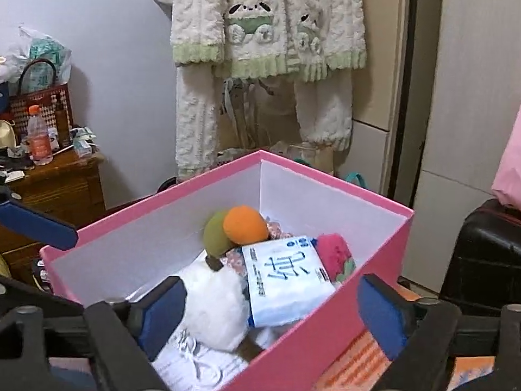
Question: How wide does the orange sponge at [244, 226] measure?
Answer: 42 millimeters

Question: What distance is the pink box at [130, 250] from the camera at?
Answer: 379 millimeters

